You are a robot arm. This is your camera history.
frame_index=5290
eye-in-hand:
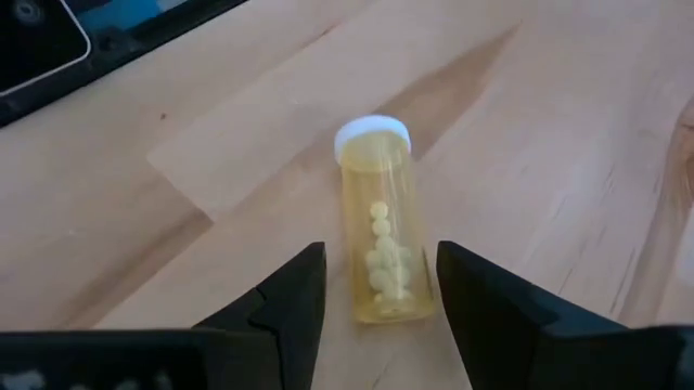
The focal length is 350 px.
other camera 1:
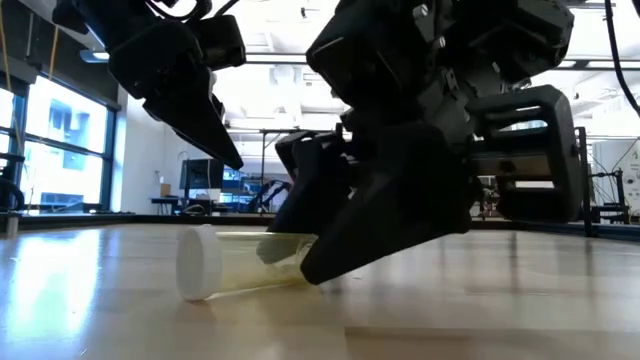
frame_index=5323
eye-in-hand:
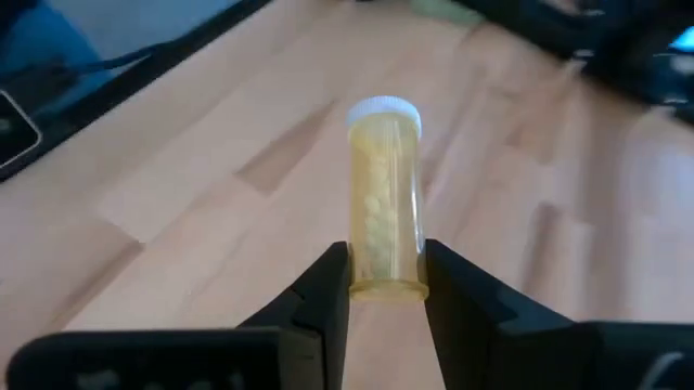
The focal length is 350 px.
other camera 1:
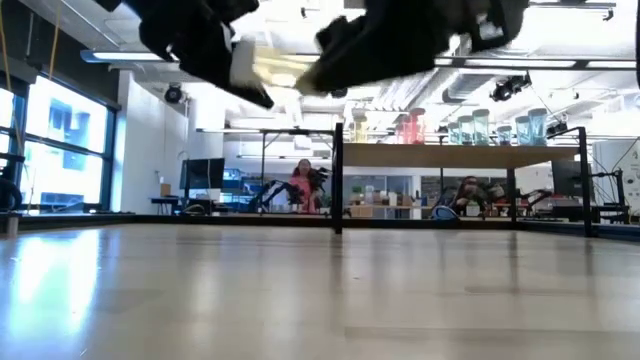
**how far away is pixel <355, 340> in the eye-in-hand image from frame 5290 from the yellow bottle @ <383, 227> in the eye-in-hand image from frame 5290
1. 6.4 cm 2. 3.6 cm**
2. 3.6 cm

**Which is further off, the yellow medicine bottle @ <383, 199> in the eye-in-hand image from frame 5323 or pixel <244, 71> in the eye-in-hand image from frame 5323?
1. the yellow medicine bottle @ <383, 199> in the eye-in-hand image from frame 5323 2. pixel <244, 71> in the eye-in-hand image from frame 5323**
2. pixel <244, 71> in the eye-in-hand image from frame 5323

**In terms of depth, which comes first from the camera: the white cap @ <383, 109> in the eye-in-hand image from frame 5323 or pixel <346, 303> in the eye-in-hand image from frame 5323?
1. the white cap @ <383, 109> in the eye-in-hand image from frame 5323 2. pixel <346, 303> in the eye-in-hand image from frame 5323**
2. pixel <346, 303> in the eye-in-hand image from frame 5323

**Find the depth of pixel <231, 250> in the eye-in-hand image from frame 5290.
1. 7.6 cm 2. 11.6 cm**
2. 11.6 cm

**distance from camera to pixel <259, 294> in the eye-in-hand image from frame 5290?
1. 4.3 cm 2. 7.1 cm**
2. 7.1 cm

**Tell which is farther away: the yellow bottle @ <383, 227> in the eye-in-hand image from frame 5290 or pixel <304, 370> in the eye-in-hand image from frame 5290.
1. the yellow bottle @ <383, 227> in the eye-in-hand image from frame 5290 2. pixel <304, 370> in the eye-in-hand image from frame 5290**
1. the yellow bottle @ <383, 227> in the eye-in-hand image from frame 5290

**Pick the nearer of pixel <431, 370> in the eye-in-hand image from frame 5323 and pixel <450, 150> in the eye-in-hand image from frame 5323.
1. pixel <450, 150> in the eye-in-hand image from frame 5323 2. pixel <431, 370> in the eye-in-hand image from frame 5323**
2. pixel <431, 370> in the eye-in-hand image from frame 5323

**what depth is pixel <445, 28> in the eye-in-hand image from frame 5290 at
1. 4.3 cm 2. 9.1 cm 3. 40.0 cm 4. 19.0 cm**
4. 19.0 cm

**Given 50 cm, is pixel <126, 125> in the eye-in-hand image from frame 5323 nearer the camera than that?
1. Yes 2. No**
1. Yes

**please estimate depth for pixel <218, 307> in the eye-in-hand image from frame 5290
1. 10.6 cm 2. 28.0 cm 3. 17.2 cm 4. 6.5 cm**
1. 10.6 cm

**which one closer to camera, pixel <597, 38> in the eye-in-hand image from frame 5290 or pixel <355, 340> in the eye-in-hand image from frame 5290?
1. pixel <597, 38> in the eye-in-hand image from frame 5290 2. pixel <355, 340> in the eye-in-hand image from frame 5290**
2. pixel <355, 340> in the eye-in-hand image from frame 5290

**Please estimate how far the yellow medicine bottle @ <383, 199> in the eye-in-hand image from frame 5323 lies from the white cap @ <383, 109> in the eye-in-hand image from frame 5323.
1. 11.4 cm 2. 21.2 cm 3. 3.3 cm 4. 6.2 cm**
3. 3.3 cm

